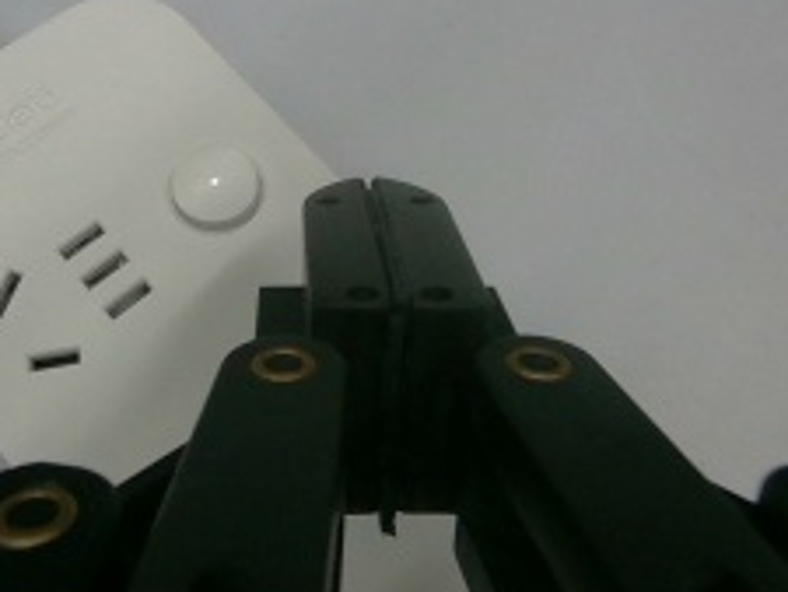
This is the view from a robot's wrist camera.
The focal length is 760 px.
Query: Estimate the round button at (215, 180)'s real width, not how big it looks in the image. Answer in a sentence.
Result: I'd put it at 1.4 centimetres.
Query: The socket at (82, 190) is how far from the camera? Answer in a sentence.
Result: The socket at (82, 190) sits about 12.4 centimetres away.
Query: If I'm looking through this camera, how far away is the round button at (215, 180)? Tell me briefly.
Result: Looks like 12.3 centimetres.
